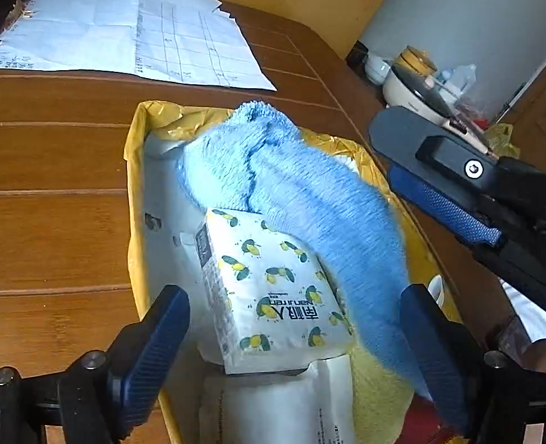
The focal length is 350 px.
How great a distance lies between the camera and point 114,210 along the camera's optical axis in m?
0.192

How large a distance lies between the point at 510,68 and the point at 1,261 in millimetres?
2558

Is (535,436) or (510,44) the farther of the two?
(510,44)

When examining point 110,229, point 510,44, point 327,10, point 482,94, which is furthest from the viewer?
point 482,94

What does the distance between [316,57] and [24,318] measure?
0.501 metres

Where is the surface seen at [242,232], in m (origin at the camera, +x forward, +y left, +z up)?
(0.150, 0.013, -0.004)

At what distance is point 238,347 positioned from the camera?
4.65 inches

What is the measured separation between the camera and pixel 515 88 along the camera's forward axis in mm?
1940

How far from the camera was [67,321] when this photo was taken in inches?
5.62

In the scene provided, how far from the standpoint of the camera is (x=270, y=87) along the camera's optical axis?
0.352m

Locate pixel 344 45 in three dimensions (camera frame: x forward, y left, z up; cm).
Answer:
(68.4, -15.6, 39.0)

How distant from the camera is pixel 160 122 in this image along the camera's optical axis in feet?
0.615

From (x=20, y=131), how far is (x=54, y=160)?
0.133ft

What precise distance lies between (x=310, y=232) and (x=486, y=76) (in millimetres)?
2259

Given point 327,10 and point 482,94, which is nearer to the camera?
point 327,10

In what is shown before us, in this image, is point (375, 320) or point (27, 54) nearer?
point (375, 320)

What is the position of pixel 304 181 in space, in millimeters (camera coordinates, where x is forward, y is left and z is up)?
(158, -15, 19)

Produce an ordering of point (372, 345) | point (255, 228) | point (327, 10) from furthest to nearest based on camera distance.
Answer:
point (327, 10), point (255, 228), point (372, 345)

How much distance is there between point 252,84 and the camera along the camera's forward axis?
34.3 cm

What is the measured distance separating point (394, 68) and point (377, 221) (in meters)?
1.108

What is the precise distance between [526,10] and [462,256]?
2.074m

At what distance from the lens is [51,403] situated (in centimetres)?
6.4

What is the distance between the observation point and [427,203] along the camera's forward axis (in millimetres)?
142
